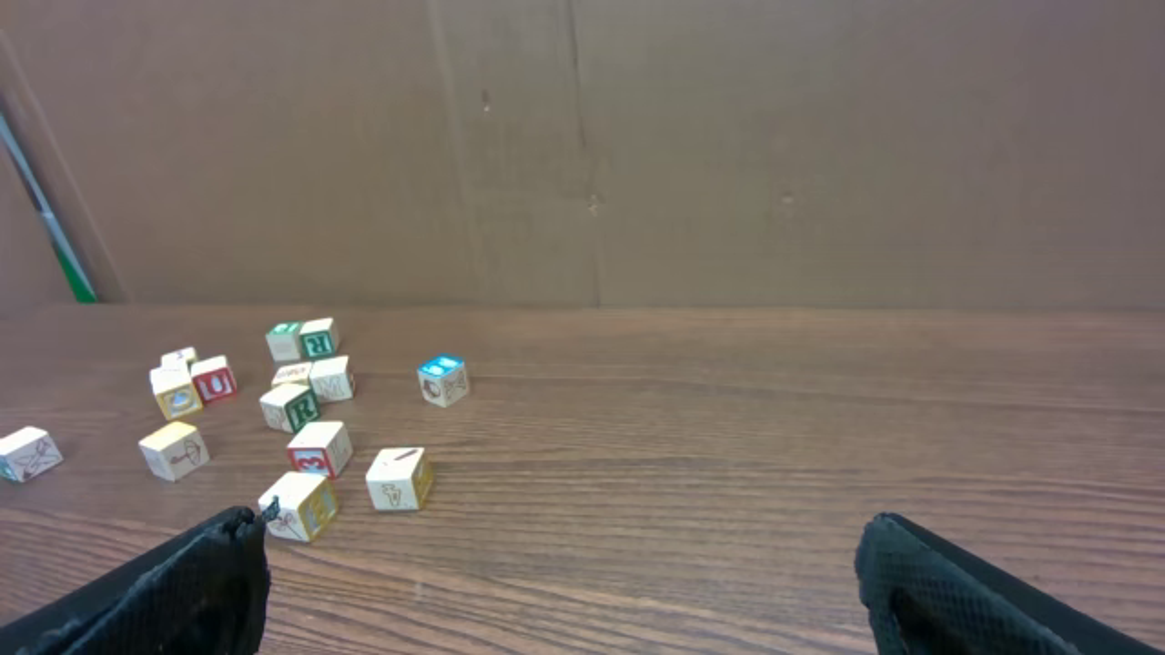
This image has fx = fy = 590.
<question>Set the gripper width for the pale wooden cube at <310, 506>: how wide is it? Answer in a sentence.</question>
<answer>A grasp on the pale wooden cube at <310, 506> requires a jaw opening of about 5 centimeters.</answer>
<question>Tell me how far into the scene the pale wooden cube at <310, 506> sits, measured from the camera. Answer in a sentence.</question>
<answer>Measured from the camera, the pale wooden cube at <310, 506> is 37 centimeters away.</answer>
